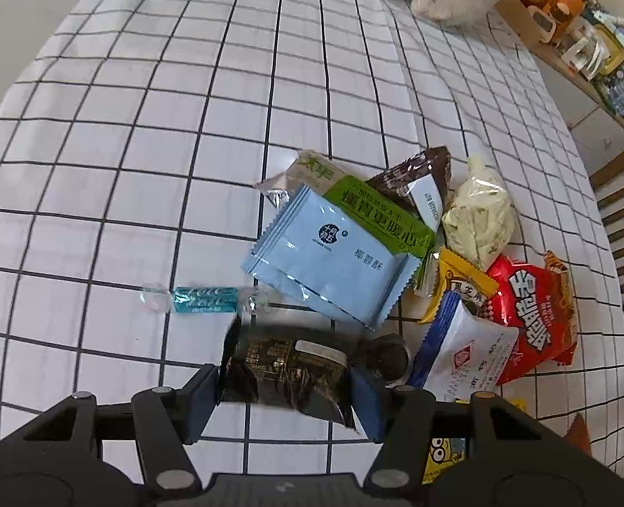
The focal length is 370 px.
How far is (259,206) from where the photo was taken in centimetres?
22.4

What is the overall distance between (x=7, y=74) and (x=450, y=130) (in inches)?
16.00

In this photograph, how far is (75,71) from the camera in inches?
8.65

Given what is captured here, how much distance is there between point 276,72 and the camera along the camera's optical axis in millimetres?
278

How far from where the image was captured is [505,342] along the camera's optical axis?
207mm

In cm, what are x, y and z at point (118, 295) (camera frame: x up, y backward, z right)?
(-2.1, -17.6, -10.4)

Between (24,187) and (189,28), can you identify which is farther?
(189,28)

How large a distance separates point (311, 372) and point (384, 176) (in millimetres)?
157

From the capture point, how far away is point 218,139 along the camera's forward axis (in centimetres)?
23.3

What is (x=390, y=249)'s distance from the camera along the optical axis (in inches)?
8.69

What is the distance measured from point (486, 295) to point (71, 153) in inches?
11.53

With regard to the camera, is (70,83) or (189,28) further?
(189,28)

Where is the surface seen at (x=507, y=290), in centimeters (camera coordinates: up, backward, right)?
(-2.4, -23.8, 14.2)

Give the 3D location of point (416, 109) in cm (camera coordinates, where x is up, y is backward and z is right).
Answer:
(13.6, -31.5, 9.9)

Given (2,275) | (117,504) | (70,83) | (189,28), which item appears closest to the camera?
(117,504)

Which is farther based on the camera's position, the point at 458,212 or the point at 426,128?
the point at 426,128

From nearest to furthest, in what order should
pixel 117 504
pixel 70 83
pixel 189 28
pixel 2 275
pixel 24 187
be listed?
pixel 117 504
pixel 2 275
pixel 24 187
pixel 70 83
pixel 189 28

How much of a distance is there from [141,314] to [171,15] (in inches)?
11.05

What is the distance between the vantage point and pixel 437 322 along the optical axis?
0.665 ft

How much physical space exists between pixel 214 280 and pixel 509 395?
0.230 metres

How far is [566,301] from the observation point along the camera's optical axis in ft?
0.784

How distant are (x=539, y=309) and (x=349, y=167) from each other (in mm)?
179

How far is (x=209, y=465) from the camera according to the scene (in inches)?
6.23
